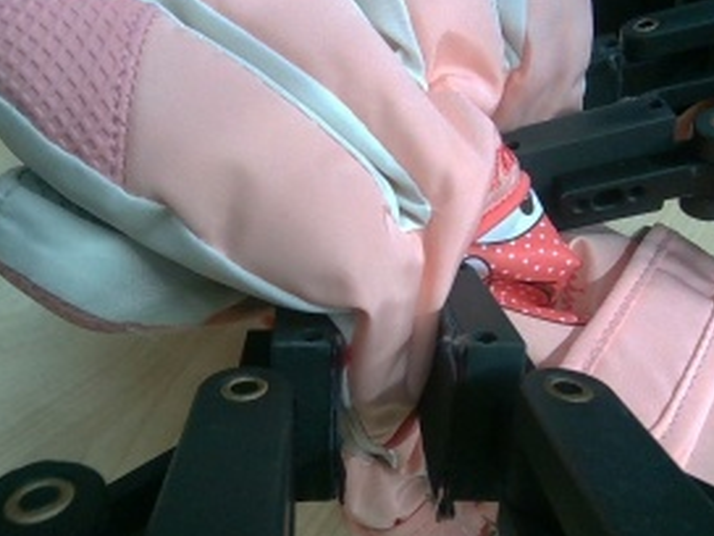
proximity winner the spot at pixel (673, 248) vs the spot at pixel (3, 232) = the spot at pixel (3, 232)
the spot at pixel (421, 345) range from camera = 9 centimetres
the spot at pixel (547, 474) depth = 6 centimetres
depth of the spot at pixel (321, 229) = 8 centimetres
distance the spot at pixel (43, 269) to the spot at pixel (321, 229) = 4 centimetres
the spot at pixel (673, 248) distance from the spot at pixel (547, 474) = 7 centimetres
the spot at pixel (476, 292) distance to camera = 9 centimetres
